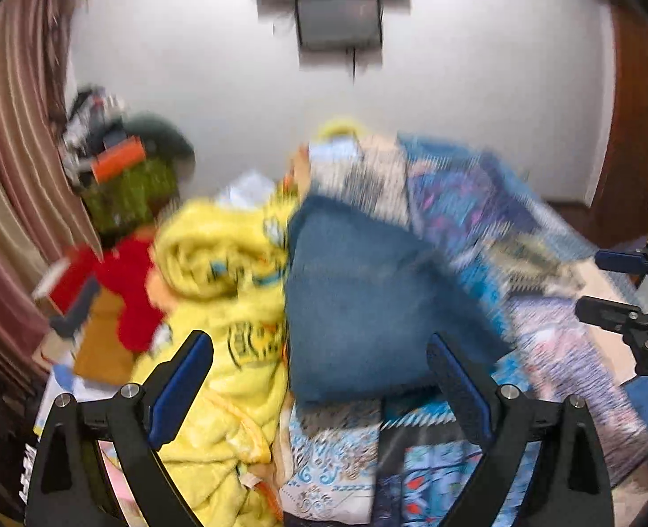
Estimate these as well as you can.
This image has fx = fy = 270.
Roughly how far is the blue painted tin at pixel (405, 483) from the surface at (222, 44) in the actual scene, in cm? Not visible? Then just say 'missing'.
missing

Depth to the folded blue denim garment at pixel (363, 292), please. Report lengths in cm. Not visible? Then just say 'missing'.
28.4

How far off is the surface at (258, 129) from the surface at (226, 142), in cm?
19.6

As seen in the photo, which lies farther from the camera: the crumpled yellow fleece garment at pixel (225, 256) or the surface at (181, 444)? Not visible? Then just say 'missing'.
crumpled yellow fleece garment at pixel (225, 256)

